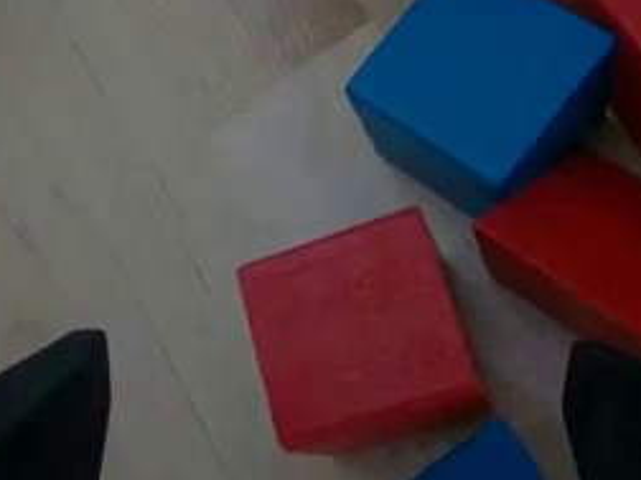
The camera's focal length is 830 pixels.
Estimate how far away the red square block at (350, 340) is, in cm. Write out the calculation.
Actual size ≈ 3.0 cm
Opposite edges: (260, 369), (456, 307)
Size in pixels = √((456 − 260)² + (369 − 307)²) = 206 px
Distance = focal length × actual size ÷ size in pixels = 830 × 3.0 ÷ 206 = 12.1 cm
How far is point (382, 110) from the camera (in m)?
0.131
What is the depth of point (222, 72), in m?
0.177
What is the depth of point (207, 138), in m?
0.173
